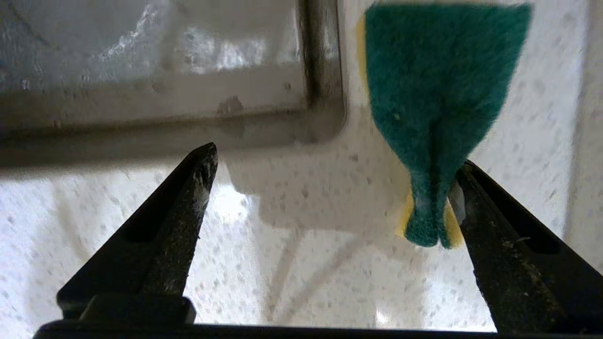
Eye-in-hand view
distance from camera to point 181,47? Use cm. A rough figure will do. -> 14cm
What is the distance between the camera and point 105,203? Use cm. A rough figure will do. -> 15cm
Point 25,268 and point 551,146: which one is nearer to the camera? -> point 551,146
